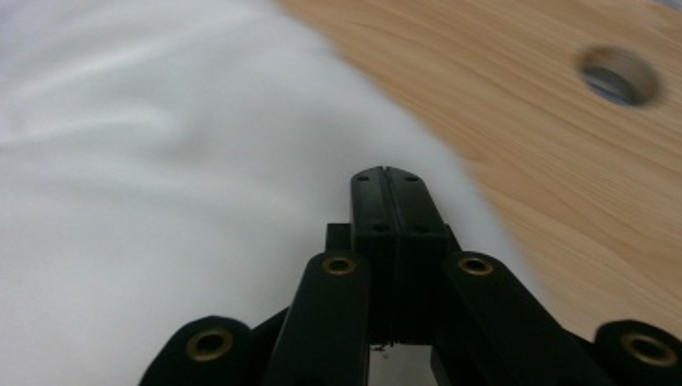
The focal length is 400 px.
How far back from the lens is the point at (104, 17)?
About 22.7 centimetres from the camera.

How far back from the lens is the point at (133, 54)?
About 21.5 centimetres from the camera.

How far back from the lens is the point at (394, 141)?
About 19.8 centimetres from the camera.

How far back from the lens is the point at (444, 156)?
About 19.7 centimetres from the camera.

